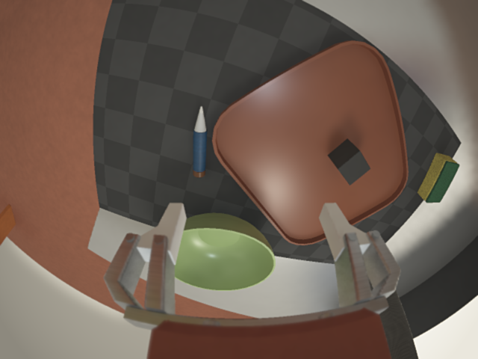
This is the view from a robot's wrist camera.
In the pointing direction, the distance still to close between the jaws and the tray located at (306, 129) is 0.151 m.
From the end effector fingertips to the sponge located at (438, 178) it is 0.382 m.
To line up with the block located at (349, 161), the gripper must shift right.
